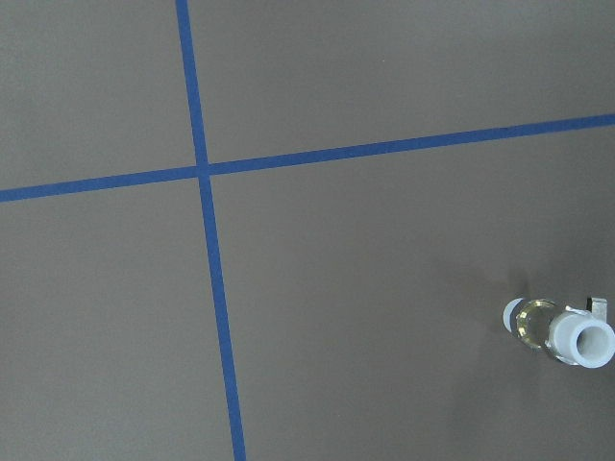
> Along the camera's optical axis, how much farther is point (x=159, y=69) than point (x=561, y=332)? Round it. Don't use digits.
three inches
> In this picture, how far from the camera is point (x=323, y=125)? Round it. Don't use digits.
fifteen inches
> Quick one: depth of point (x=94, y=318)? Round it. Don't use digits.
fifteen inches
